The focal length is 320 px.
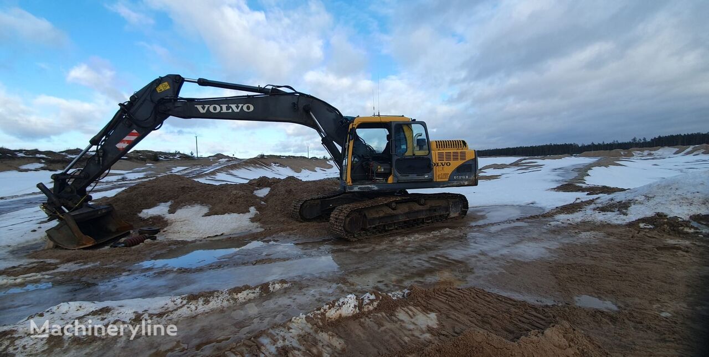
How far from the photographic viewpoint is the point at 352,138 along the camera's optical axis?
7.63 metres

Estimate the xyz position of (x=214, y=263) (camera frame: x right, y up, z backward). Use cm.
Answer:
(-250, -151, -578)

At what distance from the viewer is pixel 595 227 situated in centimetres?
769

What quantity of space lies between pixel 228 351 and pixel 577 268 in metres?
5.13

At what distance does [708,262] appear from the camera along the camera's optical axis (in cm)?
516

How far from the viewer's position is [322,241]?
720 centimetres

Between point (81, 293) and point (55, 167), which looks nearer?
point (81, 293)

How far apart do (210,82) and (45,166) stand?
1082 inches

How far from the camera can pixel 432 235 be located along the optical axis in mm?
7500

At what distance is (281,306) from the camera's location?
151 inches

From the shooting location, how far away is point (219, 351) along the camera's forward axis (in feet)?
9.61

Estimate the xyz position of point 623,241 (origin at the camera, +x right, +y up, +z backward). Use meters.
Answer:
(5.40, -1.27, -6.50)

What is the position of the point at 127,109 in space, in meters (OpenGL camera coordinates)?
(-5.30, 1.62, -7.55)

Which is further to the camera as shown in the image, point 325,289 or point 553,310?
point 325,289

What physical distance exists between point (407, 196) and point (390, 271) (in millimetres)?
3568

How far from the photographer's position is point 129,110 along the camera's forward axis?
7578mm

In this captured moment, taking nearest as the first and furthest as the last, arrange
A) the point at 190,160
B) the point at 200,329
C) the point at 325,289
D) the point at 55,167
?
1. the point at 200,329
2. the point at 325,289
3. the point at 55,167
4. the point at 190,160

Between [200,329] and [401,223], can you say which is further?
[401,223]

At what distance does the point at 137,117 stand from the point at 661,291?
10137 mm

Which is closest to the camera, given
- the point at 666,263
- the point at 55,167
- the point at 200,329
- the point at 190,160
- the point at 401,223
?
the point at 200,329

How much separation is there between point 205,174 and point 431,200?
17937mm

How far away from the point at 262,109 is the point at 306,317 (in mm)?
6026

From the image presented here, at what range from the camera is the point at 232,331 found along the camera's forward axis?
3.28 m
